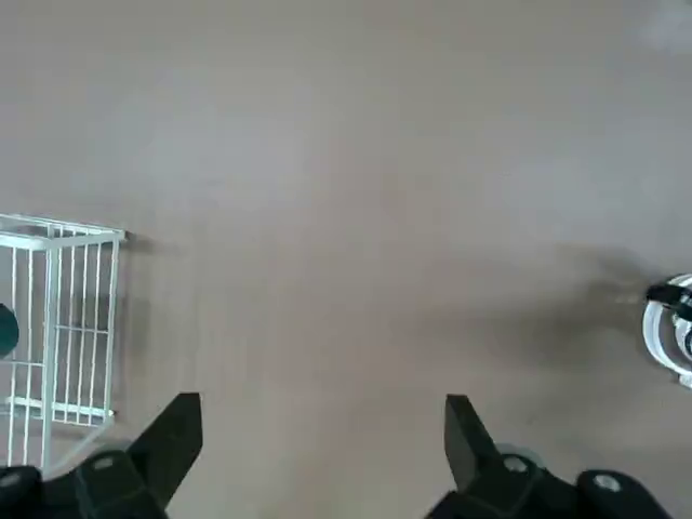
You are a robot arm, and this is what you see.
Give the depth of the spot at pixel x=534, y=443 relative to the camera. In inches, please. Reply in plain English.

The distance from the camera to the spot at pixel x=534, y=443 is 25.4 inches.

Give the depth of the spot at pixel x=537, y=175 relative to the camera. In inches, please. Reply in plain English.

The distance from the camera to the spot at pixel x=537, y=175 is 23.6 inches.

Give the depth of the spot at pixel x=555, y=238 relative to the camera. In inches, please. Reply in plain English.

The distance from the camera to the spot at pixel x=555, y=238 is 24.0 inches.

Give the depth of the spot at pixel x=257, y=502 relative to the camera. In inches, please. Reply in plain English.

The distance from the camera to the spot at pixel x=257, y=502 is 26.1 inches.

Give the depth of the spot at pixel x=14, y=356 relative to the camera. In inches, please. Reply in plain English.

The distance from the camera to the spot at pixel x=14, y=356 is 25.0 inches.

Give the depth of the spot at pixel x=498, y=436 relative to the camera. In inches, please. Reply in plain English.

The distance from the camera to the spot at pixel x=498, y=436 is 25.3 inches.

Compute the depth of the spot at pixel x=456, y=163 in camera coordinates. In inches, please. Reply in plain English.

The spot at pixel x=456, y=163 appears at a camera distance of 23.6 inches.

